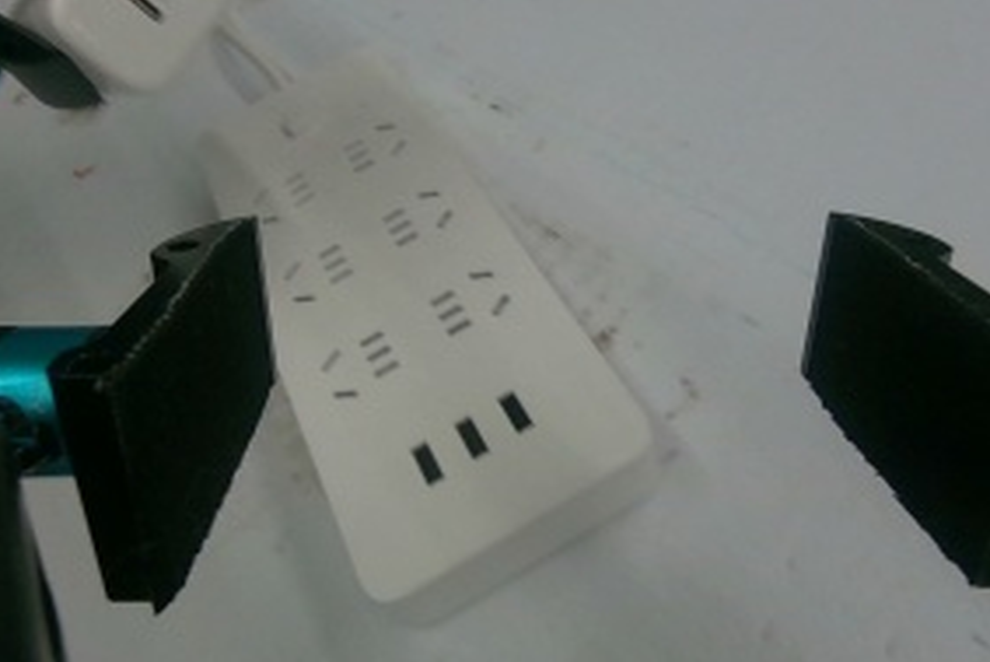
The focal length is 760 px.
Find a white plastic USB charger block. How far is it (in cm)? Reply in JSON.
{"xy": [127, 1], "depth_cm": 15.4}
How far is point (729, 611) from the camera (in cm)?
19.6
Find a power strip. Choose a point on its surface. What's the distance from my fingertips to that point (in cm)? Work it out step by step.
Where the fingertips would meet: pixel (538, 348), depth ~ 11.2 cm
Power strip: pixel (470, 418), depth ~ 21.1 cm
Ahead = object depth - fingertip depth = 21.1 - 11.2 = 9.9 cm
Right of the fingertips ~ -1.1 cm
Down from the fingertips ~ 2.5 cm
Distance = sqrt(ahead**2 + right**2 + down**2) = sqrt(9.9**2 + (-1.1)**2 + 2.5**2) = 10.3 cm
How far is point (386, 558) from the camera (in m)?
0.196
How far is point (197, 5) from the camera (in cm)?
16.2
